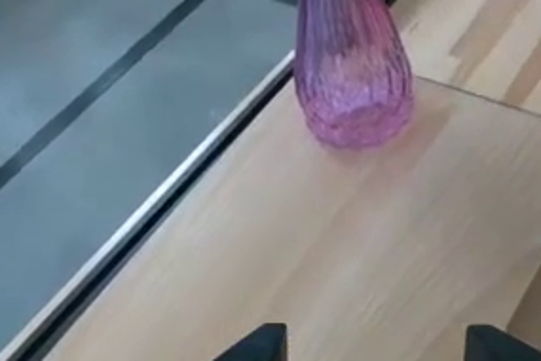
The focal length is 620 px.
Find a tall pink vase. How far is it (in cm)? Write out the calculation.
Location: (352, 61)
Edge pixels: (299, 24), (392, 21)
Span in pixels = sqrt((392 - 299)^2 + (24 - 21)^2) = 93 px
Actual span ≈ 4.9 cm
Distance = focal length * actual span / span in pixels = 620 * 4.9 / 93 = 32.7 cm
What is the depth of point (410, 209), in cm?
33.3
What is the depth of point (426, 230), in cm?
32.4
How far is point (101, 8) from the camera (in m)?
2.114
